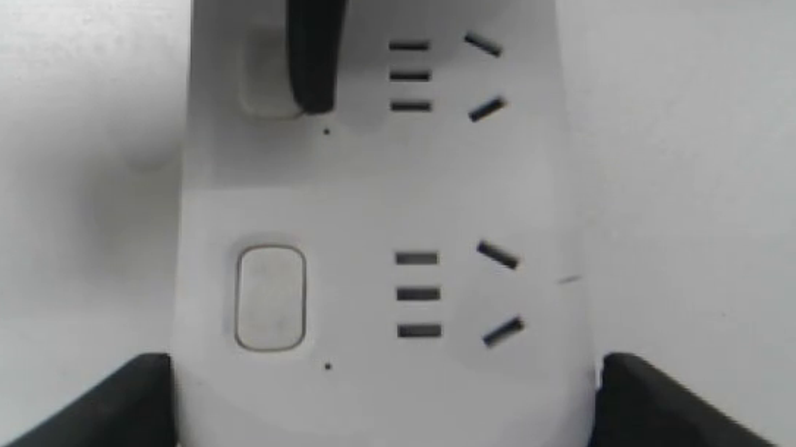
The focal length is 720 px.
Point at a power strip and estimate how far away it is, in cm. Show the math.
Position in the image: (380, 330)
Edge pixels: (182, 212), (575, 212)
Size in the image = 575 - 182 = 393 px
Physical size ≈ 7.1 cm
Depth = focal length × physical size / size in the image = 720 × 7.1 / 393 = 13.0 cm
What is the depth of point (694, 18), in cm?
18.4
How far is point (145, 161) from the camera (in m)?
0.16
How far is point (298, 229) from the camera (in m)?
0.13
